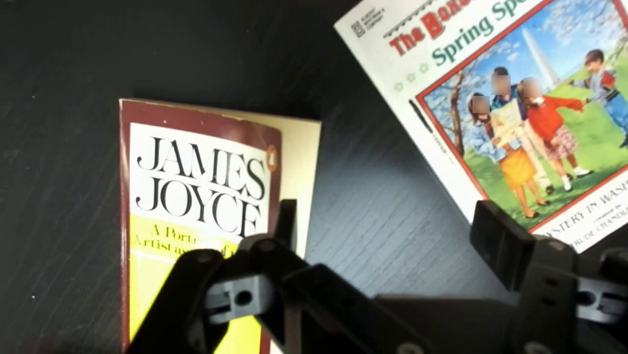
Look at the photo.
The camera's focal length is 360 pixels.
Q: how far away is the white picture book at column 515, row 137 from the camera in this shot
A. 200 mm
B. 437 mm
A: A.
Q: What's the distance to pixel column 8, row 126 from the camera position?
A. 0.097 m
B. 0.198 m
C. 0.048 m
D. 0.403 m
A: B.
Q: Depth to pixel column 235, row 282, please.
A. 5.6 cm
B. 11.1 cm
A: B.
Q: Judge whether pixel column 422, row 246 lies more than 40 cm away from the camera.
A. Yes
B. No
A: B.
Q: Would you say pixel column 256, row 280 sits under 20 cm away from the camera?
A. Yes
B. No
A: A.
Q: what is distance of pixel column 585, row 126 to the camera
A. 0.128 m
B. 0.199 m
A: B.
